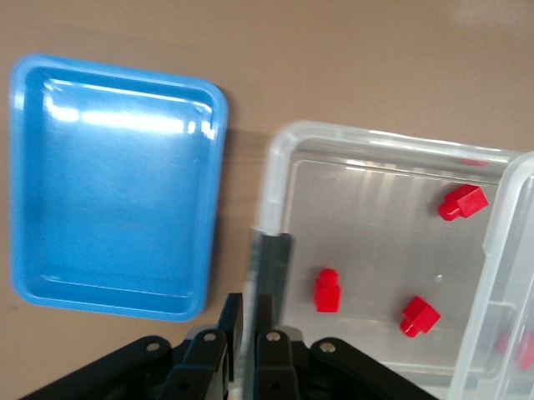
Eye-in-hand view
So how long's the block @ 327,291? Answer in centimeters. ~6.1 centimetres
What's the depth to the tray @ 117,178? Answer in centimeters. ~44.1 centimetres
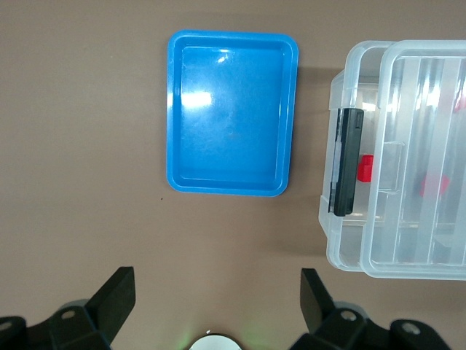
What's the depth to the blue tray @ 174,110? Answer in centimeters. ~59.2 centimetres
